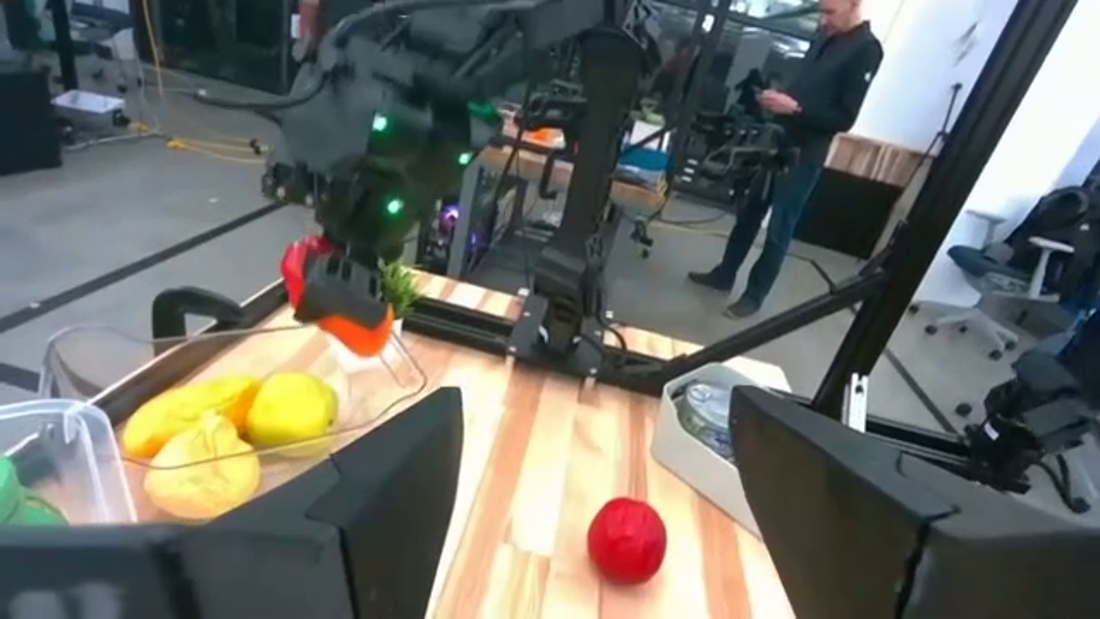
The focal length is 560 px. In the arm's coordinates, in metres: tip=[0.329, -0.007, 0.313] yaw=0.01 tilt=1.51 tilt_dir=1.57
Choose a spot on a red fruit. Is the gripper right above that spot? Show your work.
Red fruit: pixel (628, 539)
Where the gripper would land: below the image
Gap right in the image ≈ 0.108 m
Gap up in the image ≈ 0.243 m
Image right, in the arm's axes = (cos(yaw), sin(yaw)) = (cos(0.01), sin(0.01)) = (1.000, 0.010)
Image up, in the arm's axes = (-sin(yaw), cos(yaw)) = (-0.010, 1.000)
Move = gap right × image right + gap up × image up = 0.108 × (1.000, 0.010) + 0.243 × (-0.010, 1.000) = (0.106, 0.244) m
New position = tip + move = (0.329, -0.007) + (0.106, 0.244) = (0.435, 0.237) m
Length of the move = √(0.106² + 0.244²) = 0.266 m
Lined up (within 0.02 m)? 0.266 ≥ 0.02, so no
